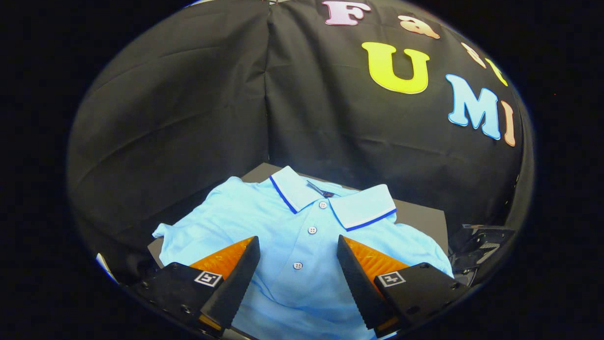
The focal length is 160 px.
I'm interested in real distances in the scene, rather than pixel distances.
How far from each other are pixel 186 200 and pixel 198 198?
0.066m

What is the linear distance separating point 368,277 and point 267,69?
2.827ft

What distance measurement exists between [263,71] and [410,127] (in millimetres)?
735

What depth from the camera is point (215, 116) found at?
1.805 feet

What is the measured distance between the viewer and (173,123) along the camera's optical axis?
42.0 centimetres

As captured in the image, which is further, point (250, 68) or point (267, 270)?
point (250, 68)

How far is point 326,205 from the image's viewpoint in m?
0.189

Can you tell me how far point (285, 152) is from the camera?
0.875 m

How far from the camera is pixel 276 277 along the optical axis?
118mm

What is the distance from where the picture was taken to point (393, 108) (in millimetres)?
582

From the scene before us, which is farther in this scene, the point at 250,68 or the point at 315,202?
the point at 250,68

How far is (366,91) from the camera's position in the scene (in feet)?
1.958

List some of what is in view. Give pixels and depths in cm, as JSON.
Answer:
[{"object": "booth", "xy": [190, 101], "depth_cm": 43.8}, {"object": "collar", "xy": [335, 199], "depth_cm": 19.3}, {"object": "light blue polo shirt", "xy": [298, 248], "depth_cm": 14.5}]

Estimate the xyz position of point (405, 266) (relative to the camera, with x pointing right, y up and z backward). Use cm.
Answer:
(7.0, -7.4, -7.2)

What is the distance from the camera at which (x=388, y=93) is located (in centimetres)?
55.9

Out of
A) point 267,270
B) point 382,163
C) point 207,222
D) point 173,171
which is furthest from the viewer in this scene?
point 382,163

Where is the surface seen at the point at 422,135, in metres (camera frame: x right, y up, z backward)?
(0.540, 0.188, -0.560)

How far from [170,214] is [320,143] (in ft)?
2.694
